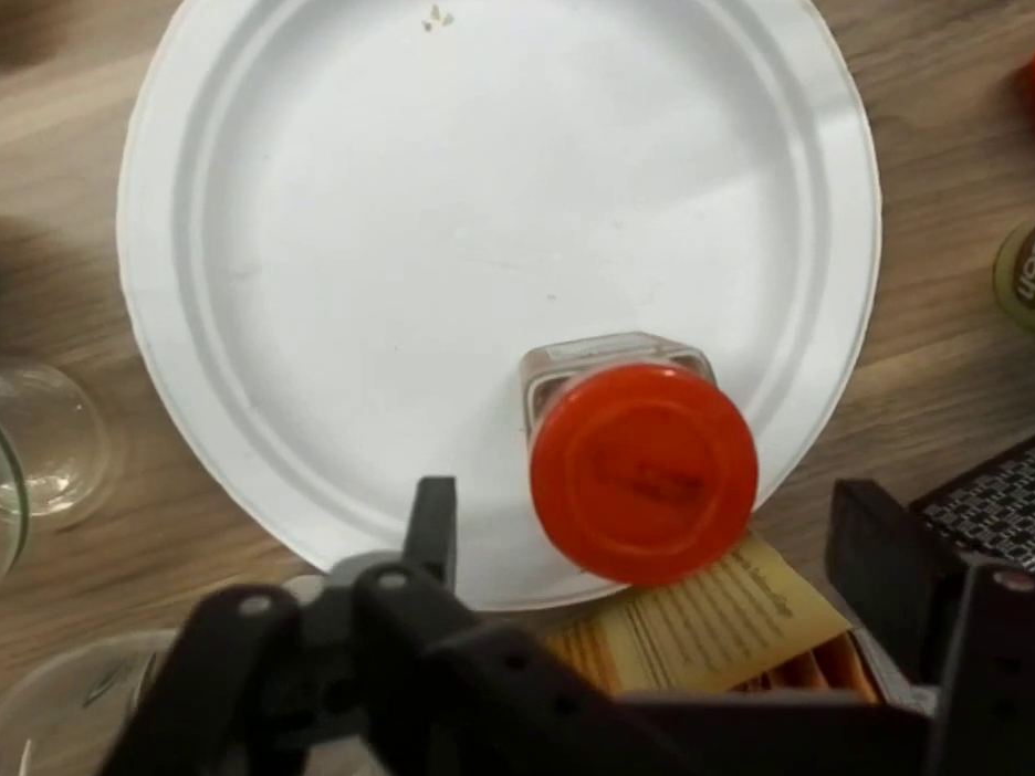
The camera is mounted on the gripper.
From this photo, how wide is the red cap?
(A) 71 millimetres (B) 26 millimetres (C) 43 millimetres
C

Give me the direct distance from the red cap near (644, 475) to the white plate near (492, 189).
(A) 85 millimetres (B) 56 millimetres (C) 130 millimetres (D) 197 millimetres
C

Can you see whether the red cap or the white plate is farther from the camera?
(A) the white plate (B) the red cap
A

